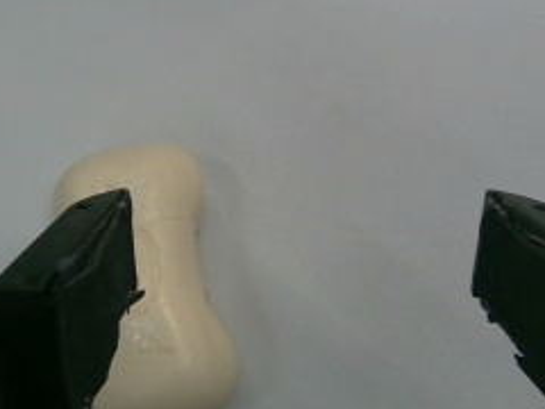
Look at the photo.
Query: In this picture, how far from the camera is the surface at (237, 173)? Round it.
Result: ~8 inches
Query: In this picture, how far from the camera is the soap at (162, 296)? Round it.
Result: ~6 inches
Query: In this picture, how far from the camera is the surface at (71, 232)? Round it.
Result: ~3 inches
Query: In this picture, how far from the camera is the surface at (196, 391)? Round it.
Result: ~6 inches
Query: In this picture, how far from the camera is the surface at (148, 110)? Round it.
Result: ~8 inches
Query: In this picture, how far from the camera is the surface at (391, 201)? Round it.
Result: ~7 inches
